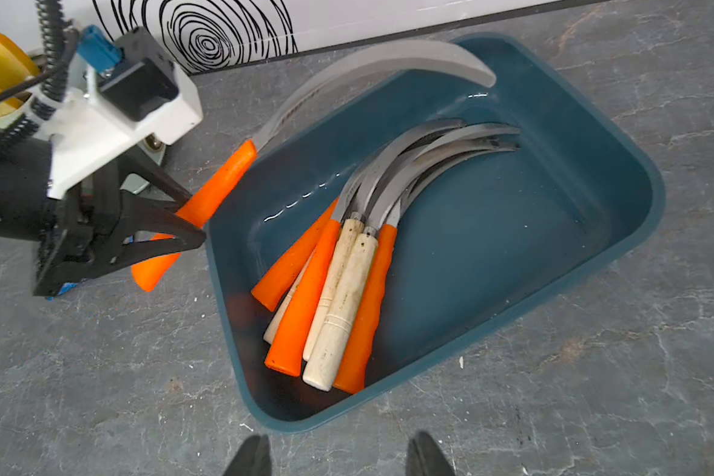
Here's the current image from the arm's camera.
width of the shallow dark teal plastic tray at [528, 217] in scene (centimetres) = 34.9
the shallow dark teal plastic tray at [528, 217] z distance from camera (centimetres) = 37.5
